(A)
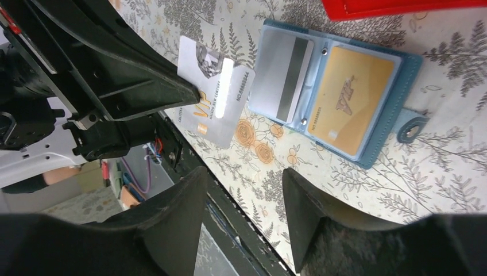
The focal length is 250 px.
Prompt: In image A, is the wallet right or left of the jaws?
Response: right

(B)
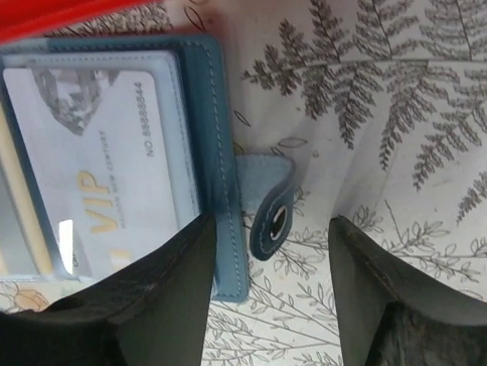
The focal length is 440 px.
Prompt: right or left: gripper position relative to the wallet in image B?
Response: right

